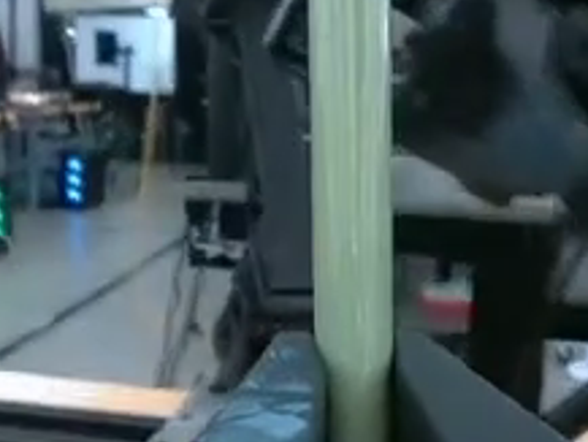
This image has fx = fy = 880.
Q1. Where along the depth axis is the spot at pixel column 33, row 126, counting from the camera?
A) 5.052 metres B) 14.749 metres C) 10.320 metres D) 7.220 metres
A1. A)

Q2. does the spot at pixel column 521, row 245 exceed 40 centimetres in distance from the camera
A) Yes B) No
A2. A)

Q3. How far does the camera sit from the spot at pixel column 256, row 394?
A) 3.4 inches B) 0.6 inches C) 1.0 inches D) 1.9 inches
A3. A)

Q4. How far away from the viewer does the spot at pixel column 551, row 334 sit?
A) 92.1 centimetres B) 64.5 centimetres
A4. A)

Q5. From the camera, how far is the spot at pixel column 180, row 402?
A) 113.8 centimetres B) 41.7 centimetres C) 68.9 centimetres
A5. C)

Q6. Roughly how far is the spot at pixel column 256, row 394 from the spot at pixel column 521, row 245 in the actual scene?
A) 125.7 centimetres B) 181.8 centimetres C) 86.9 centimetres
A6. C)

